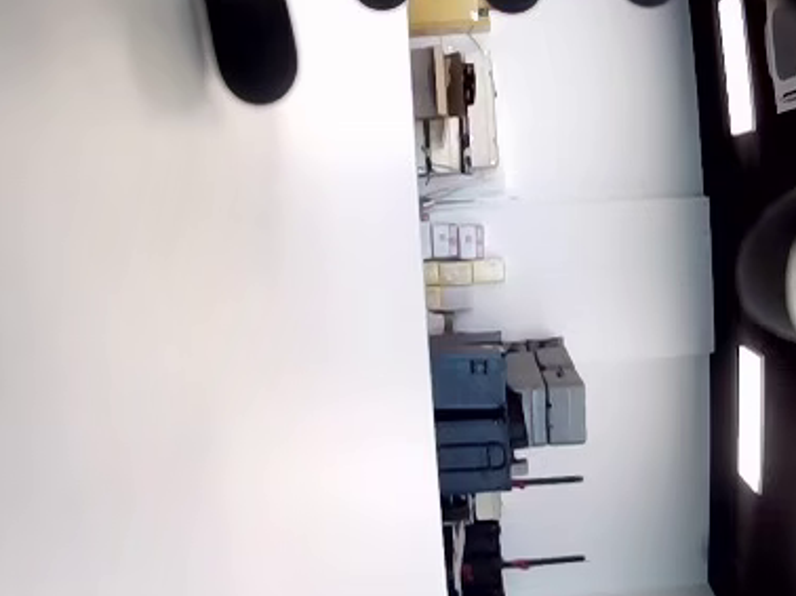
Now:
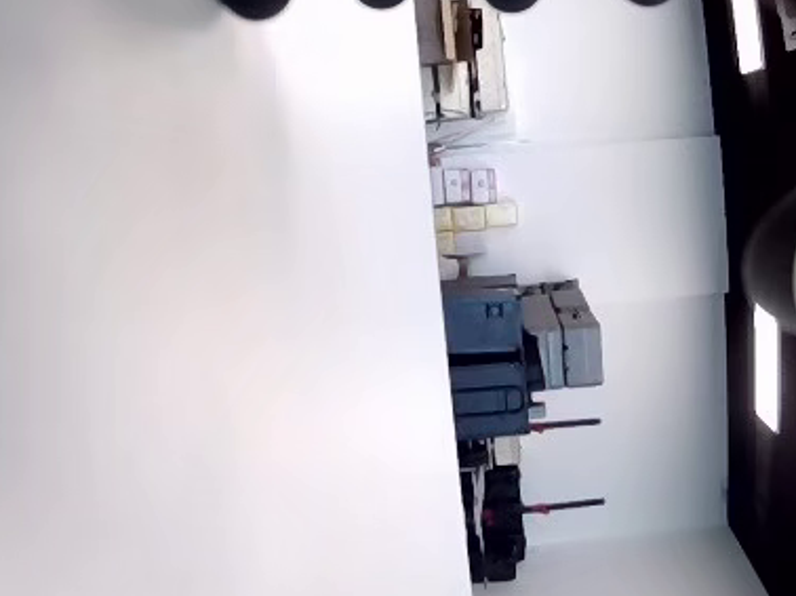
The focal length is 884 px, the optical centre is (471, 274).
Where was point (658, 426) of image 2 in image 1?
[640, 485]
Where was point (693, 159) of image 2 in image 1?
[682, 219]
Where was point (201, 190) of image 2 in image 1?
[220, 339]
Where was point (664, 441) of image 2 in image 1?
[646, 500]
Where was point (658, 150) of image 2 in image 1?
[646, 210]
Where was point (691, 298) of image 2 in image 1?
[676, 358]
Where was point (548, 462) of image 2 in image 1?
[529, 518]
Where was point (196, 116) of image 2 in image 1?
[216, 266]
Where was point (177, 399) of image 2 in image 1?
[202, 550]
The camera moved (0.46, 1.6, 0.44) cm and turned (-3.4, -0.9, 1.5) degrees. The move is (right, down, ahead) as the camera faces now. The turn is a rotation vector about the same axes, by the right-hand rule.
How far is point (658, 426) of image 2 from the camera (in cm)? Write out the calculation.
Same point in image 1: (640, 485)
Lens distortion: too large to triangulate
Depth ≈ 477.1 cm
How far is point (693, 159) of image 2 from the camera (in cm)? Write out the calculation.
Same point in image 1: (682, 219)
Lens distortion: small
Corrected for the turn = (682, 219) rotated by (3.4, 0.9, -1.5) degrees = (696, 160)
Parallax in x = 696 - 693 = 3 px, too small to triangulate
Depth ≈ 444.3 cm
